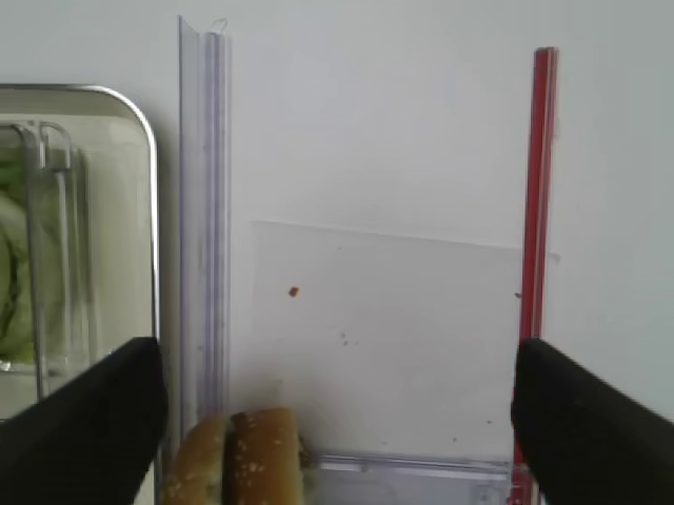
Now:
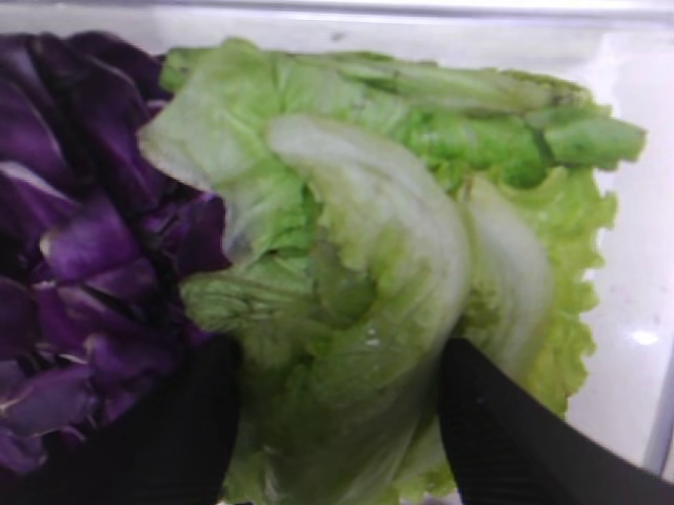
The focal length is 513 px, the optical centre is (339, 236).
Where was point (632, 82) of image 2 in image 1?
[106, 147]
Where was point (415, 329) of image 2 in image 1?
out of view
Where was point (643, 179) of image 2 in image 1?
[120, 190]
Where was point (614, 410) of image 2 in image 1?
[129, 308]
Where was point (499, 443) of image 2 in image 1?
on the gripper
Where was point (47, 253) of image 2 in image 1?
out of view
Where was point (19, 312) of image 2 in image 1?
out of view
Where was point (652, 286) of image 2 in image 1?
[134, 241]
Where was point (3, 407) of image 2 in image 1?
out of view
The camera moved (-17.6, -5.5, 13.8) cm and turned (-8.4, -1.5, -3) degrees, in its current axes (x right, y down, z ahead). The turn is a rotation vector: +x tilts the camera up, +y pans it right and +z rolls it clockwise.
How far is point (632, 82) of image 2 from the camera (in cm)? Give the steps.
In image 1: (106, 147)
Lens distortion: small
Corrected for the turn = (106, 147) rotated by (8.4, 1.5, 3) degrees = (120, 56)
Disparity in x = 120 - 632 = -512 px
Pixels from centre = 120 - 339 = -219 px
Depth = (focal length × move right - pixels from centre × move ahead) / disparity = (513 × (-17.6) - (-219) × 13.8) / (-512) = (-9028.8 - (-3022.2)) / (-512) = -6006.6 / (-512) = 11.7 cm
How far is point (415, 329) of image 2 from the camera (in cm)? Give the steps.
In image 1: out of view, so can't triangulate
Depth ≈ 9.7 cm
